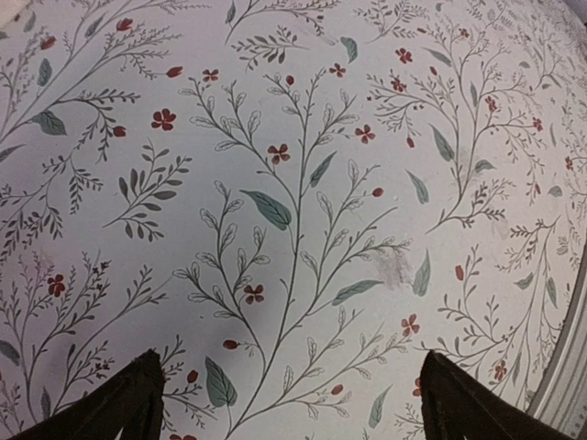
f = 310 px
Question: What distance is the spot at (293, 32) from the camera at? Give it in cm. Tell me briefly.
Answer: 21.5 centimetres.

Question: How far back from the lens is the spot at (432, 180)? Give it in cm. Tell me briefly.
Answer: Roughly 20.9 centimetres from the viewpoint.

Question: Quick one: the spot at (306, 167) or the spot at (116, 275), which is farther out from the camera? Answer in a sentence.
Answer: The spot at (306, 167) is more distant.

